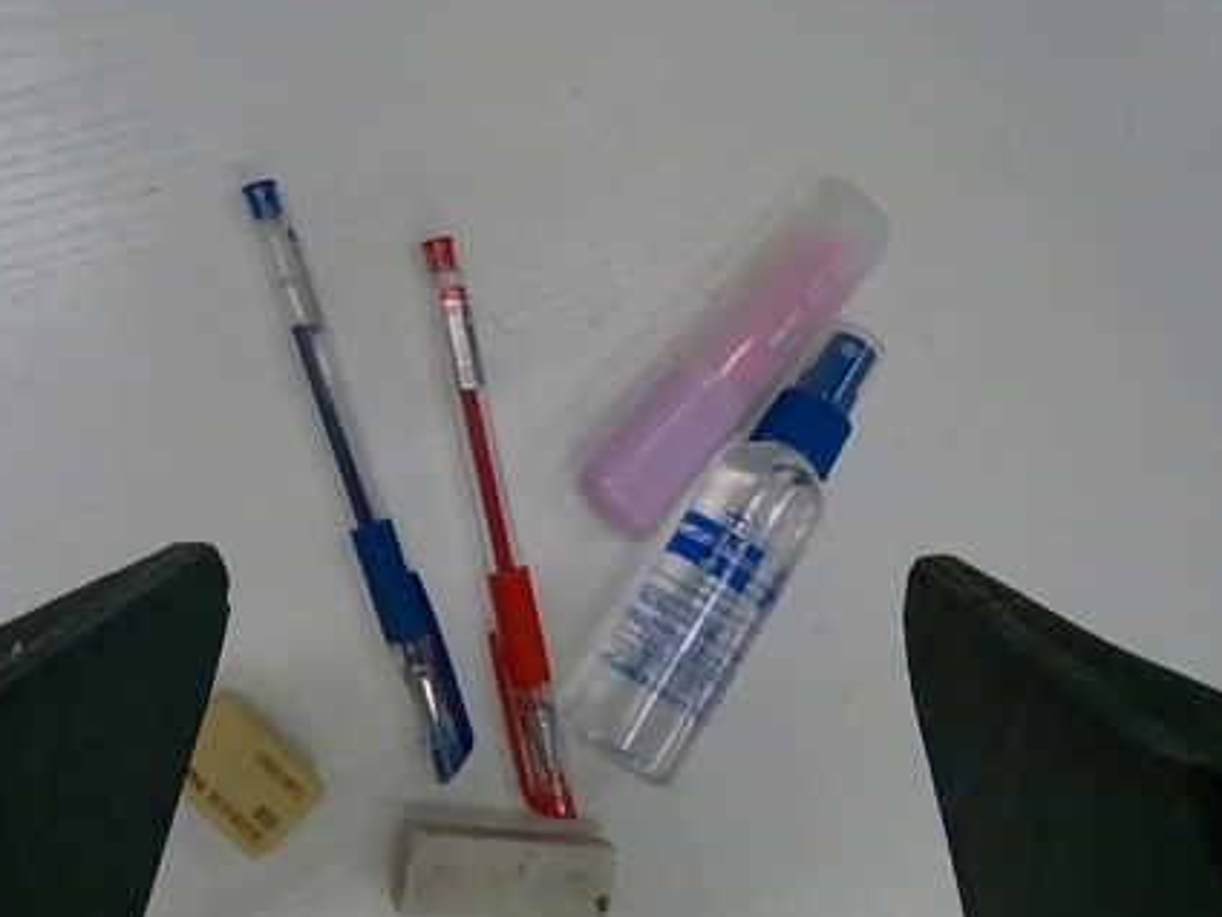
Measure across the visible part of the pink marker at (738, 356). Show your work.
Actual span ≈ 2.8 cm
Opposite edges: (695, 319), (771, 385)
Span in the image = √((771 - 695)² + (385 - 319)²) = 101 px
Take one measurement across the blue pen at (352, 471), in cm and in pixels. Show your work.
Actual span ≈ 14.5 cm
Opposite edges: (247, 184), (460, 767)
Span in the image = √((460 - 247)² + (767 - 184)²) = 621 px
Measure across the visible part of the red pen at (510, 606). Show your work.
Actual span ≈ 14.5 cm
Opposite edges: (443, 236), (548, 815)
Span in the image = √((548 - 443)² + (815 - 236)²) = 588 px
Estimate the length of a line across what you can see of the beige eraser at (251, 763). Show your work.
Actual span ≈ 2.3 cm
Opposite edges: (202, 813), (279, 736)
Span in the image = √((279 - 202)² + (813 - 736)²) = 109 px
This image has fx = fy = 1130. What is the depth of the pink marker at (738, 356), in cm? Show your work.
Depth = focal length × actual span / span in the image = 1130 × 2.8 / 101 = 31.3 cm
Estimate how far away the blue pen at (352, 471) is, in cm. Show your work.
Depth = focal length × actual span / span in the image = 1130 × 14.5 / 621 = 26.4 cm
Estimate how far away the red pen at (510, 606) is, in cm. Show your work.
Depth = focal length × actual span / span in the image = 1130 × 14.5 / 588 = 27.9 cm
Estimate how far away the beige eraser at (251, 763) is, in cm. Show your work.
Depth = focal length × actual span / span in the image = 1130 × 2.3 / 109 = 23.8 cm
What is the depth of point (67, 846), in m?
0.108
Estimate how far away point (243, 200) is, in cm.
26.0
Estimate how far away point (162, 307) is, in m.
0.253
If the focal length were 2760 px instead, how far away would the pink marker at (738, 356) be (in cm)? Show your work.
Depth = focal length × actual span / span in the image = 2760 × 2.8 / 101 = 76.5 cm
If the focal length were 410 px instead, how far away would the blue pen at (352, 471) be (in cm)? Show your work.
Depth = focal length × actual span / span in the image = 410 × 14.5 / 621 = 9.6 cm
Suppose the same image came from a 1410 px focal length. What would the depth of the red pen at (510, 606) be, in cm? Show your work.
Depth = focal length × actual span / span in the image = 1410 × 14.5 / 588 = 34.8 cm
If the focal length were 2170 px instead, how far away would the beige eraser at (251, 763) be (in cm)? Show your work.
Depth = focal length × actual span / span in the image = 2170 × 2.3 / 109 = 45.8 cm
